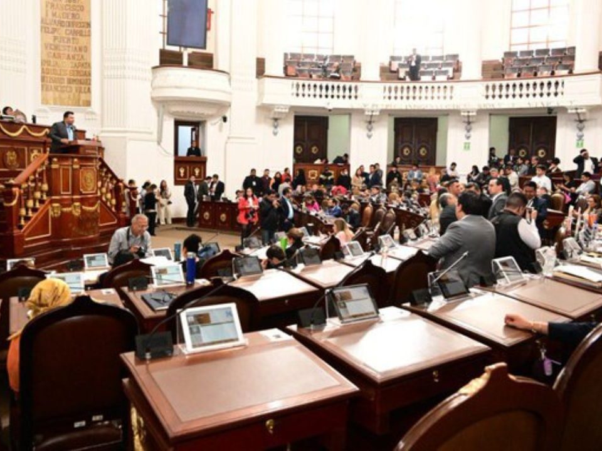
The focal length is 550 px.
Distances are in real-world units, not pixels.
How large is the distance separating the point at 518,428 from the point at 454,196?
5.01 metres

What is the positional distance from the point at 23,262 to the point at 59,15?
10650 millimetres

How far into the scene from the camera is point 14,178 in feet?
29.0

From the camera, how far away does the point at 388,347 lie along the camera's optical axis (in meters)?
2.41

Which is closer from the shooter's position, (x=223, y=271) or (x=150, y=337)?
(x=150, y=337)

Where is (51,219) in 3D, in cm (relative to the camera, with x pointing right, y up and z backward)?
(-375, 9, -822)

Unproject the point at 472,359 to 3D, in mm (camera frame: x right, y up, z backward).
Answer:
(734, -574, -2399)

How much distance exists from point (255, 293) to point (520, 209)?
2467 mm

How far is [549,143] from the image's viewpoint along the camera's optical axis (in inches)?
706

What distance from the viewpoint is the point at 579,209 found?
7.19 meters

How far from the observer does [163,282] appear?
395 cm

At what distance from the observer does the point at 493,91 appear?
17.0 metres

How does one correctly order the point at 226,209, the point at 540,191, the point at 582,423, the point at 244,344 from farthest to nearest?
the point at 226,209
the point at 540,191
the point at 244,344
the point at 582,423

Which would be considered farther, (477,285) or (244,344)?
(477,285)

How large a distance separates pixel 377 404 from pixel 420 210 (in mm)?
9031

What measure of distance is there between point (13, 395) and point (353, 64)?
17.1 m

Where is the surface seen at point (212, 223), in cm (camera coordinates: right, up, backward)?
(-230, 4, -1441)

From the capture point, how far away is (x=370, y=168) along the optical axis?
1738cm

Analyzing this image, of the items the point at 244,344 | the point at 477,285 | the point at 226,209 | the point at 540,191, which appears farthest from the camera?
the point at 226,209

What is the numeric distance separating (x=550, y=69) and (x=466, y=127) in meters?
2.88

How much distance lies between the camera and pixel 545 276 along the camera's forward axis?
13.2 feet

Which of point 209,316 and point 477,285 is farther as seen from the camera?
point 477,285

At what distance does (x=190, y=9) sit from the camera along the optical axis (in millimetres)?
15479
